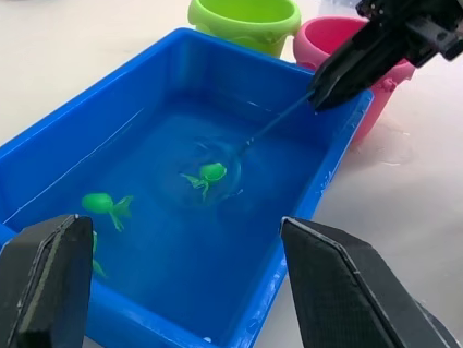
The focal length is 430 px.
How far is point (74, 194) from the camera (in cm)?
31.0
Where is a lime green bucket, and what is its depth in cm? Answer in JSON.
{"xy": [256, 9], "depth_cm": 45.3}
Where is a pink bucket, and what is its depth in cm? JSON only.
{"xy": [321, 36], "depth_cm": 40.4}
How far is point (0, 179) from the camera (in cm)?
26.0
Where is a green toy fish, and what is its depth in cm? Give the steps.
Location: (99, 203)
Opposite edges: (93, 193), (130, 217)
Apparent size = √((130 − 93)² + (217 − 193)²) = 44 px
Actual size ≈ 3.1 cm
Distance from the camera = focal length × actual size ÷ apparent size = 430 × 3.1 ÷ 44 = 30.3 cm
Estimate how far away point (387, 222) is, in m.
0.336
